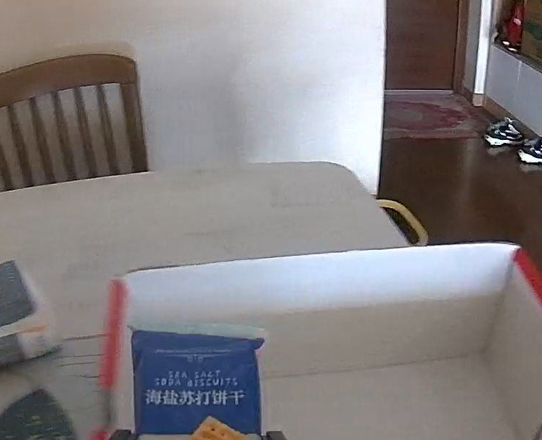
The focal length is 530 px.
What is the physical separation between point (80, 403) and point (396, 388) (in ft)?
0.798

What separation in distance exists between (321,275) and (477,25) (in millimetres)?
2958

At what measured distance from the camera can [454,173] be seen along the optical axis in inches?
91.53

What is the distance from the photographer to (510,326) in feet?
1.201

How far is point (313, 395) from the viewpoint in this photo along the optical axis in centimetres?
38.3

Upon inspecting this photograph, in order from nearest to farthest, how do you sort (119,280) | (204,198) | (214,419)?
(214,419) → (119,280) → (204,198)

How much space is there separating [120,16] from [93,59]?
12.3 centimetres

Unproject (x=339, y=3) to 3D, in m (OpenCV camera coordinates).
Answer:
(0.176, -0.530, 1.235)

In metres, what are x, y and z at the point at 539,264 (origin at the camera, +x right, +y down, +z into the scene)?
(0.972, 0.123, 1.779)

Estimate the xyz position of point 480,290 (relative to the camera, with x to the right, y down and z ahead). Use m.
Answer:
(0.155, 0.046, 0.374)

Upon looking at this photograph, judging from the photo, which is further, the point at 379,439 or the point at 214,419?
the point at 379,439

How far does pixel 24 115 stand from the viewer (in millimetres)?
1184

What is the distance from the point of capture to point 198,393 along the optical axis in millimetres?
152

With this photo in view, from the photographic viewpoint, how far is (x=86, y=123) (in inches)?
48.85

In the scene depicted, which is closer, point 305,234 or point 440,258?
point 440,258

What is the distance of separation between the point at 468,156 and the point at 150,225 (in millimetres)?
2205

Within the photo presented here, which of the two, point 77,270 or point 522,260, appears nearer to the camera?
point 522,260

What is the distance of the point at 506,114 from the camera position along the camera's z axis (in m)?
2.775

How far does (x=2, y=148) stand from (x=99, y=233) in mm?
767

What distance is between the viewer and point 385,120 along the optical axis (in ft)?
9.005

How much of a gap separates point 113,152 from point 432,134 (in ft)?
6.027

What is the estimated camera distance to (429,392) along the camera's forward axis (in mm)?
383

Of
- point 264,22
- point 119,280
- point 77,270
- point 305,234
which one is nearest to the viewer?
point 119,280
